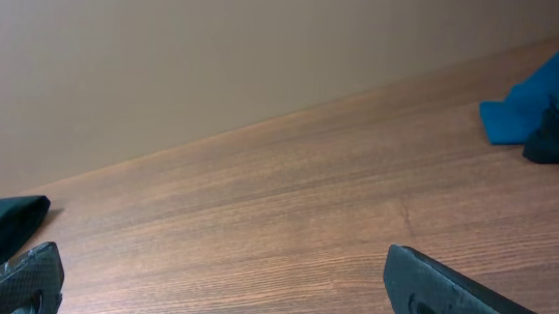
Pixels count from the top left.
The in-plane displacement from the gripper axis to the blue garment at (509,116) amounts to 0.312m right and 0.064m down.
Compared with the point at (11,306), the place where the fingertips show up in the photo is higher.
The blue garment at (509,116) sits 0.425m from the gripper's fingertips.
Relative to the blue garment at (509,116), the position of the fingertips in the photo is lower.
